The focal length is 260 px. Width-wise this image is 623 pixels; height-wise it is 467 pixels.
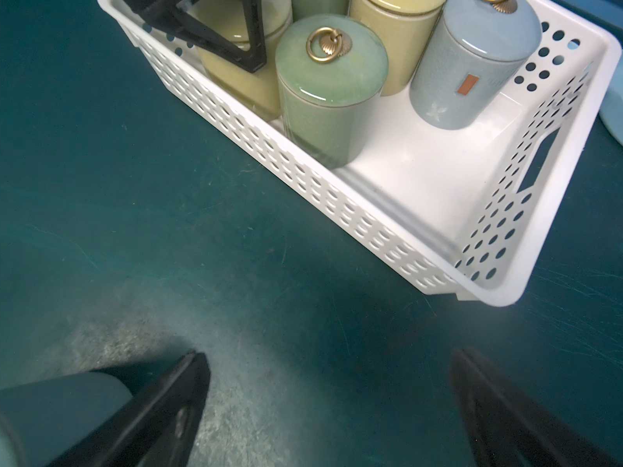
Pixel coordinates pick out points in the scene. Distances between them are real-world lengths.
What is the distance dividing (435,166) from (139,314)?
293 mm

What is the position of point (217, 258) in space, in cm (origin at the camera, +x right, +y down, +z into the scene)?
(-7.8, 1.9, 22.7)

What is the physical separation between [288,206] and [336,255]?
6.1 centimetres

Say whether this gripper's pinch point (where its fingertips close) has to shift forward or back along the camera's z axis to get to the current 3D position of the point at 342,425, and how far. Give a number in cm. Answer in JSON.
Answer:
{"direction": "forward", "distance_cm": 9.9}

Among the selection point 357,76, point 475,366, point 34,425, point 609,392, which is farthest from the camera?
point 609,392

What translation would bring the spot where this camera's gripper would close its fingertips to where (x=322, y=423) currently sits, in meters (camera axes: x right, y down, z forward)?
(0.003, 0.082, 0.099)

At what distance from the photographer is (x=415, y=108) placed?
0.270 metres

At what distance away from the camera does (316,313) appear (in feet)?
0.713

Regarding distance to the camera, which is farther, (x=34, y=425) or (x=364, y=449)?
(x=364, y=449)

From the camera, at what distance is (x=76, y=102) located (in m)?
0.263

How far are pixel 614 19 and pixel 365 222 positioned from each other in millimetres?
475

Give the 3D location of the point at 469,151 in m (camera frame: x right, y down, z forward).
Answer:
(0.169, -0.082, 0.269)

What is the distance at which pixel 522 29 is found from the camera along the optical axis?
188 millimetres

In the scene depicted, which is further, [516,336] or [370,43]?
[516,336]

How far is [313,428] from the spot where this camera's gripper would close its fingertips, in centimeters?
12.9

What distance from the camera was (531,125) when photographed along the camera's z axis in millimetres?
255

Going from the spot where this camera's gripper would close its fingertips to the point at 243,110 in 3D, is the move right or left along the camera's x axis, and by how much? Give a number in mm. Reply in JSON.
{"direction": "left", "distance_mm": 50}

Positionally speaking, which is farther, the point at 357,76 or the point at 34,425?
the point at 357,76

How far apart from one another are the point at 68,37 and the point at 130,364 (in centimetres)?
32.3

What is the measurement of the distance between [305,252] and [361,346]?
0.279ft

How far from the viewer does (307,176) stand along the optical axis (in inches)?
7.78

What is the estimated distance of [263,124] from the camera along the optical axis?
0.171m

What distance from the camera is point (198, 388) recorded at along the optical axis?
94 millimetres

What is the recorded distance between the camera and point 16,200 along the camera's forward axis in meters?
0.233

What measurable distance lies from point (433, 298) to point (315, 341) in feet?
0.351

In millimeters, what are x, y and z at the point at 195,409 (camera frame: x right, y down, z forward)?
(-39, 55, 92)

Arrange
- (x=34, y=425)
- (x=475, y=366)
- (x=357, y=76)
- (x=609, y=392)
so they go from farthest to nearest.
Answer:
(x=609, y=392)
(x=357, y=76)
(x=34, y=425)
(x=475, y=366)
